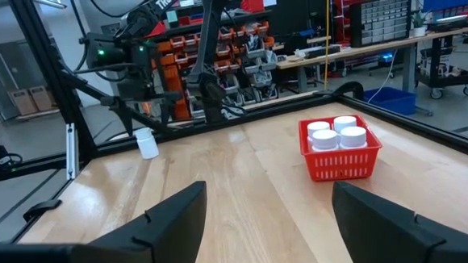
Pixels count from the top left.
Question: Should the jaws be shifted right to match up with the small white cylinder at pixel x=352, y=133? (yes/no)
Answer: Yes

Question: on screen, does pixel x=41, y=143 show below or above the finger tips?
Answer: Above

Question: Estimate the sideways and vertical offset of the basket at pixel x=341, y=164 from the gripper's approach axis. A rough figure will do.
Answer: Right: 14cm, down: 11cm

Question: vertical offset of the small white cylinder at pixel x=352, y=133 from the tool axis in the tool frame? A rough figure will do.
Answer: Down: 6cm

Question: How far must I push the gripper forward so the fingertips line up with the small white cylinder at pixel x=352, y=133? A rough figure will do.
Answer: About 27cm

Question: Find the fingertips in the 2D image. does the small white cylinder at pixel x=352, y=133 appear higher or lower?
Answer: Higher

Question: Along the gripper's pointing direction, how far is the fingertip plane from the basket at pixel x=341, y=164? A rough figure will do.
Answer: About 26cm

